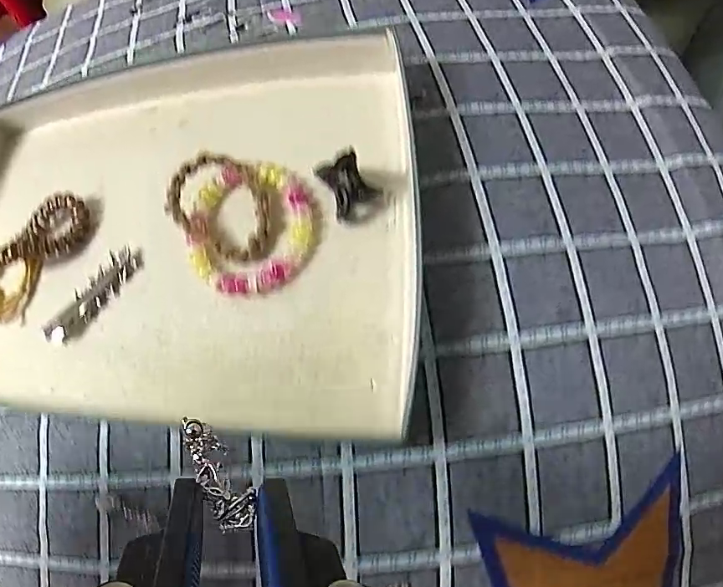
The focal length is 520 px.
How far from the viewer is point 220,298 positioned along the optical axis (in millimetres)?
237

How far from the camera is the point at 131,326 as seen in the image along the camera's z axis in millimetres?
236

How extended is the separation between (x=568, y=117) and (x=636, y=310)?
11.3cm

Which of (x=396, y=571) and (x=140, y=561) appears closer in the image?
(x=140, y=561)

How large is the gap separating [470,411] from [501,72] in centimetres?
19.6

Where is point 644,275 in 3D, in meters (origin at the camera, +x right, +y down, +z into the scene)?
(0.142, -0.014, 0.229)

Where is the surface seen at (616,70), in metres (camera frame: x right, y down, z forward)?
(0.168, -0.142, 0.276)

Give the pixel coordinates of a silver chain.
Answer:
(211, 475)

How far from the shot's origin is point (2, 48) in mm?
370

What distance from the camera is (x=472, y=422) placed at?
0.210 metres

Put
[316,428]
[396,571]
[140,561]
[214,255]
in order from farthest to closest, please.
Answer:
[214,255] → [316,428] → [396,571] → [140,561]

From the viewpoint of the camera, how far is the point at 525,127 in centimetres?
26.4

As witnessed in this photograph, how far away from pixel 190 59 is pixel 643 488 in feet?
1.045

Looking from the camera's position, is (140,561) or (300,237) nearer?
(140,561)

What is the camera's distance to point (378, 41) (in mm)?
258

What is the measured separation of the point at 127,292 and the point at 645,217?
10.73 inches

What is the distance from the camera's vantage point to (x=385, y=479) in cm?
20.3

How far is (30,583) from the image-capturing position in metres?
0.191
